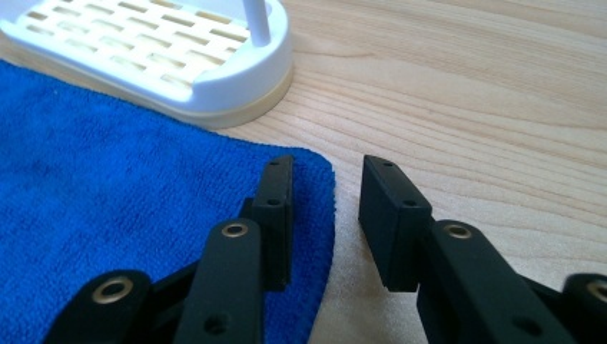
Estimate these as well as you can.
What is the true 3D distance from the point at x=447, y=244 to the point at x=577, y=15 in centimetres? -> 17.4 cm
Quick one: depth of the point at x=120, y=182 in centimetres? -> 12.2 cm
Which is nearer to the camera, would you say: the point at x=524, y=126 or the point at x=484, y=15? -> the point at x=524, y=126
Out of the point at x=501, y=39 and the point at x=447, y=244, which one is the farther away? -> the point at x=501, y=39
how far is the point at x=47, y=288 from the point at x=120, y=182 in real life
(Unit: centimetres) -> 4.2 cm
